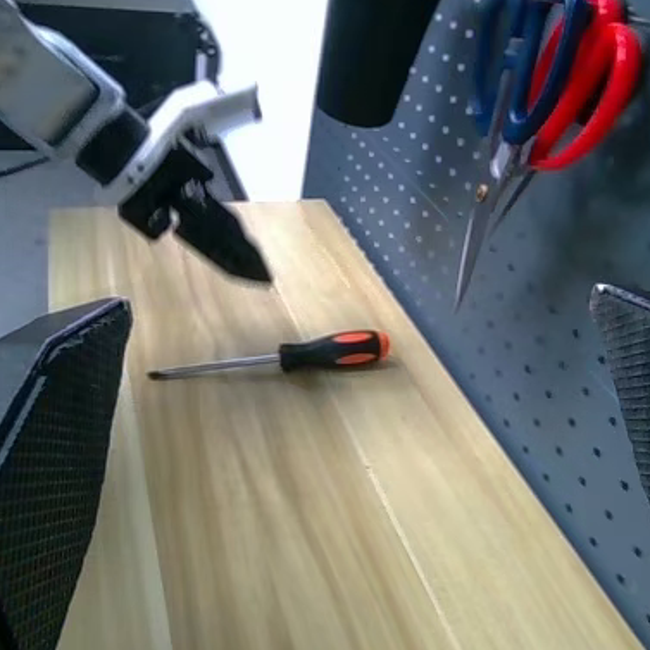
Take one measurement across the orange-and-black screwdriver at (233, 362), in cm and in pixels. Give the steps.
Real span: about 18.0 cm
Edge pixels: (149, 372), (388, 345)
Span in the image = sqrt((388 - 149)^2 + (372 - 345)^2) = 241 px
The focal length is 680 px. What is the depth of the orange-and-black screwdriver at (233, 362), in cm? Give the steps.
Depth = focal length * real span / span in the image = 680 * 18.0 / 241 = 50.8 cm
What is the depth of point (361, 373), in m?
0.52
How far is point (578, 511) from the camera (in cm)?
40.9
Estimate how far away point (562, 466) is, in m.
0.42
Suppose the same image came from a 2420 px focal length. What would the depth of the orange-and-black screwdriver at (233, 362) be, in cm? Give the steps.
Depth = focal length * real span / span in the image = 2420 * 18.0 / 241 = 180.7 cm
